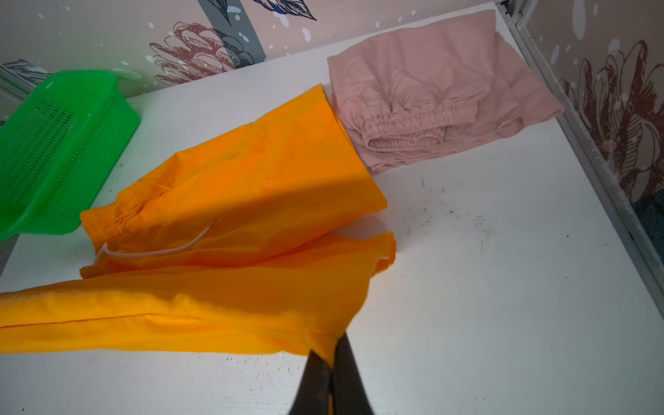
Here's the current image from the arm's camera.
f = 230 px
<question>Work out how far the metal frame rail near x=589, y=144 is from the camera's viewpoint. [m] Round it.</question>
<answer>approximately 0.39 metres</answer>
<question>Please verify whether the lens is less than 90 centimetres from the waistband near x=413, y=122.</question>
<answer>yes</answer>
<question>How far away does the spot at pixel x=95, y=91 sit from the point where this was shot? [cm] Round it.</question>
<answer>approximately 57 centimetres</answer>
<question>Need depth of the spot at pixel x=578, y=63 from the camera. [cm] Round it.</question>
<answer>approximately 39 centimetres</answer>
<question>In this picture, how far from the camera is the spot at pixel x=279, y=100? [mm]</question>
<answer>approximately 513 millimetres</answer>
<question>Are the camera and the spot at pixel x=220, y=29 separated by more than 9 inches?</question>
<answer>yes</answer>
